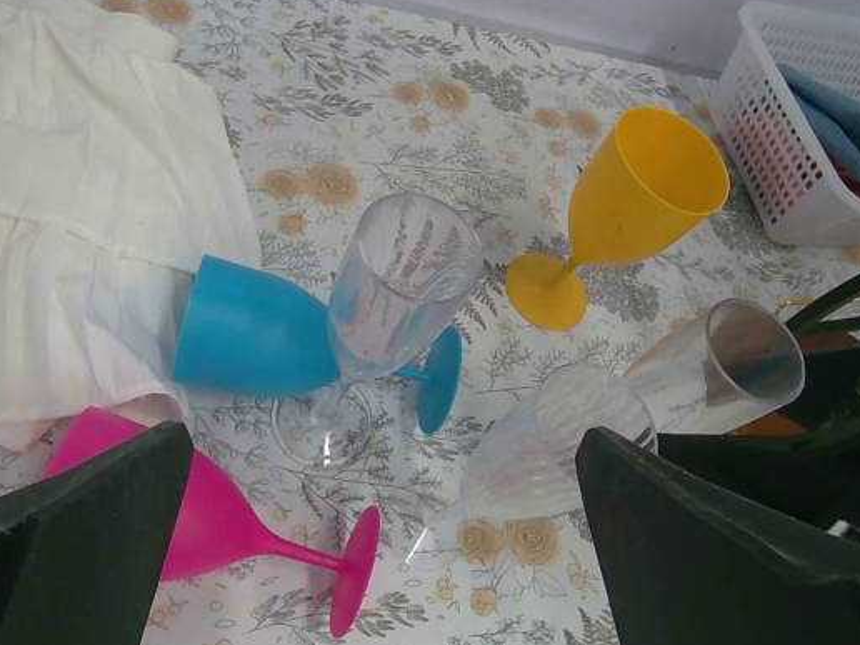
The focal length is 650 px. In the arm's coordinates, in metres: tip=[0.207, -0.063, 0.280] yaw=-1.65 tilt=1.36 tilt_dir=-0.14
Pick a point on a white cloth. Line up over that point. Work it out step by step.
White cloth: pixel (49, 182)
Where the gripper would land: (257, 591)
Offset right in the image ≈ -0.154 m
Offset up in the image ≈ 0.226 m
Image right, in the arm's axes = (cos(yaw), sin(yaw)) = (cos(-1.65), sin(-1.65)) = (-0.079, -0.997)
Image up, in the arm's axes = (-sin(yaw), cos(yaw)) = (0.997, -0.079)
Move = offset right × image right + offset up × image up = -0.154 × (-0.079, -0.997) + 0.226 × (0.997, -0.079) = (0.237, 0.136) m
Goal = tip + move = (0.207, -0.063) + (0.237, 0.136) = (0.444, 0.073) m
Length of the move = √(0.237² + 0.136²) = 0.273 m
Lined up before moving (within 0.02 m)? 0.273 ≥ 0.02, so no
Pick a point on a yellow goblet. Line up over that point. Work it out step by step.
Yellow goblet: pixel (627, 209)
Where the gripper would land: (257, 591)
Offset right in the image ≈ 0.190 m
Offset up in the image ≈ 0.212 m
Image right, in the arm's axes = (cos(yaw), sin(yaw)) = (cos(-1.65), sin(-1.65)) = (-0.079, -0.997)
Image up, in the arm's axes = (-sin(yaw), cos(yaw)) = (0.997, -0.079)
Move = offset right × image right + offset up × image up = 0.190 × (-0.079, -0.997) + 0.212 × (0.997, -0.079) = (0.196, -0.206) m
Goal = tip + move = (0.207, -0.063) + (0.196, -0.206) = (0.403, -0.269) m
Length of the move = √(0.196² + (-0.206)²) = 0.284 m
Lined up before moving (within 0.02 m)? 0.284 ≥ 0.02, so no
